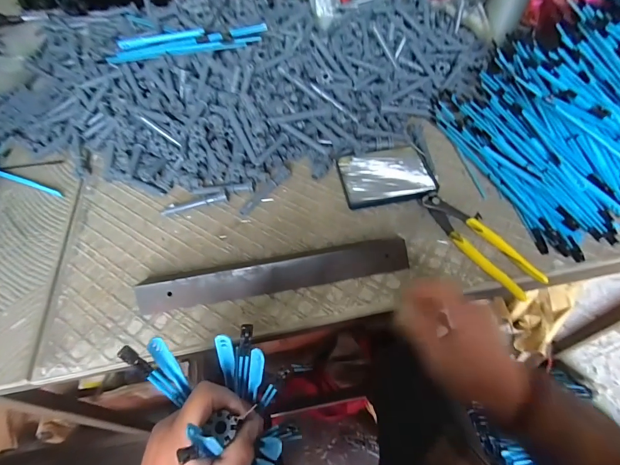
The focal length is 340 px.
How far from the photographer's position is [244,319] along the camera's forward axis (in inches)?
15.33

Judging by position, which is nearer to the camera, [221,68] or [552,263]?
[552,263]

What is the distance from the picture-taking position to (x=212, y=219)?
0.47 meters

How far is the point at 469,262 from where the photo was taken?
41.1 cm

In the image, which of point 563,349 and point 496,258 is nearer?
point 496,258

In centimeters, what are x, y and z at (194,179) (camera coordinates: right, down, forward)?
(-16.7, -7.6, 49.2)

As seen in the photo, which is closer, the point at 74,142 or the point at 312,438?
the point at 74,142

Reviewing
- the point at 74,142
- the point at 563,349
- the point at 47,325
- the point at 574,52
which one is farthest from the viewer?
the point at 563,349

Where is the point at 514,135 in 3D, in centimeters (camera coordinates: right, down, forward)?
(29.5, -14.0, 49.4)

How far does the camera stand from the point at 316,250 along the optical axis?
0.43 metres

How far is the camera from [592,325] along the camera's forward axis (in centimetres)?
82.6

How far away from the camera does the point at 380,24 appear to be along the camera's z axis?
61.8cm

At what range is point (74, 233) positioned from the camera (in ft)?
1.53

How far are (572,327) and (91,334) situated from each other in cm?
104.5

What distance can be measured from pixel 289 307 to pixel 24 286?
33.2 cm

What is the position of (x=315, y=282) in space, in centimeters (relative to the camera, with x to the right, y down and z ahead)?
(0.7, 5.9, 40.4)

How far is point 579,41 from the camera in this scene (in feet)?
1.49

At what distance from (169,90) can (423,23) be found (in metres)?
0.46

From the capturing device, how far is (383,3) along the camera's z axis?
0.66m

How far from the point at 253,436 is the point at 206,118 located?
0.41 meters

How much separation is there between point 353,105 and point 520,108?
0.25 metres

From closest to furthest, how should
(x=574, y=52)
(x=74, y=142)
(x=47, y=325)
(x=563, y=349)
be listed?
(x=47, y=325)
(x=574, y=52)
(x=74, y=142)
(x=563, y=349)

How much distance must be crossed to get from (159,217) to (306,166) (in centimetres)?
22.4
